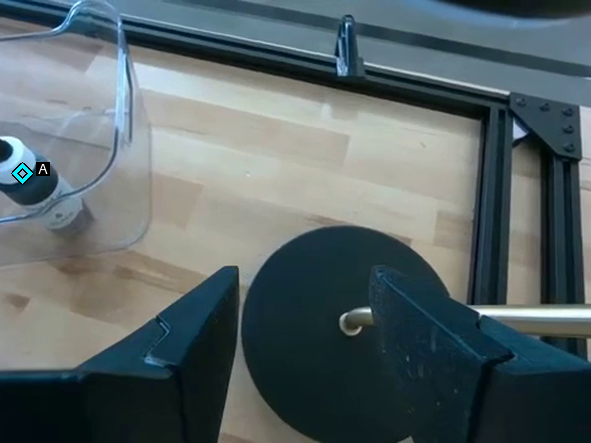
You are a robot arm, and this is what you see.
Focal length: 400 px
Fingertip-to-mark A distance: 23.3 cm.
